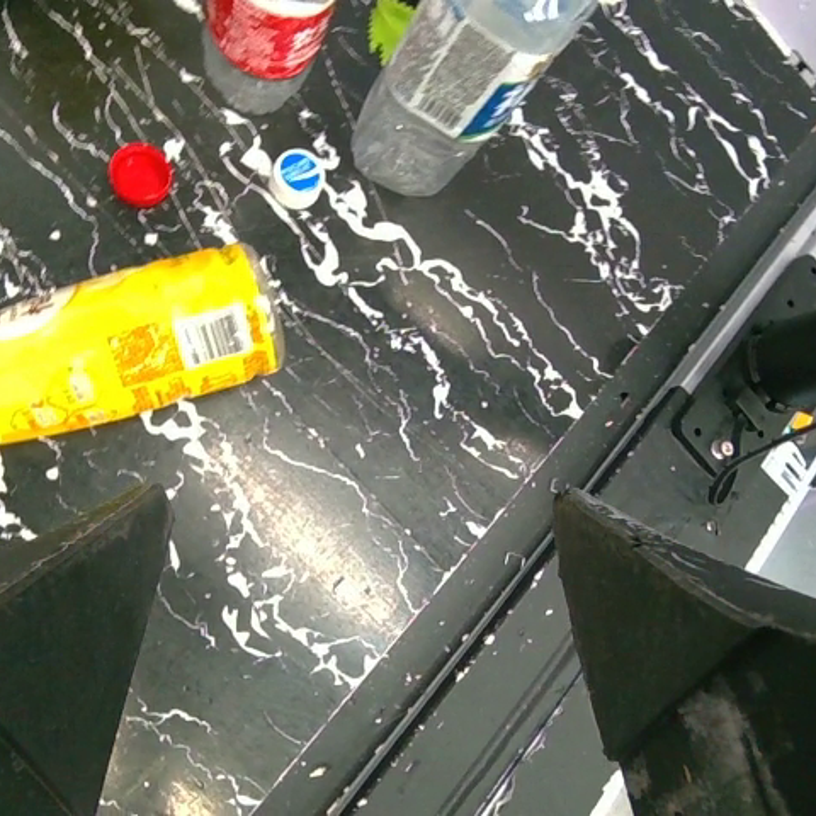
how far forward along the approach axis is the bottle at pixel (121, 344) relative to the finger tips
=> 0.130 m
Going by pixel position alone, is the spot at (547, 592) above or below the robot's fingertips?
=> below
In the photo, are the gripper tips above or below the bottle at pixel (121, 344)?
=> below
